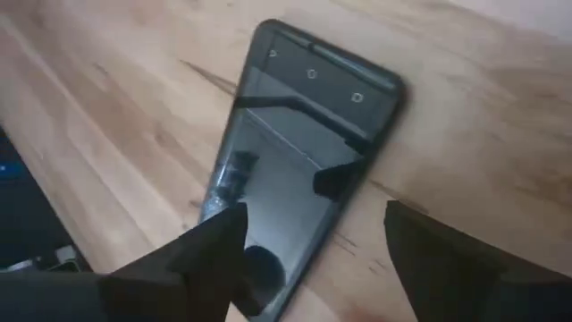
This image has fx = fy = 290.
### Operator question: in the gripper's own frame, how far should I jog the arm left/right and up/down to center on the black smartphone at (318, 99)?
right 2 millimeters and up 38 millimeters

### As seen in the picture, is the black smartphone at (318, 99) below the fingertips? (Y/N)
N

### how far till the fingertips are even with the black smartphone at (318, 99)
24 millimeters

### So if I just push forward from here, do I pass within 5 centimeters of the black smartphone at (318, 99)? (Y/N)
Y

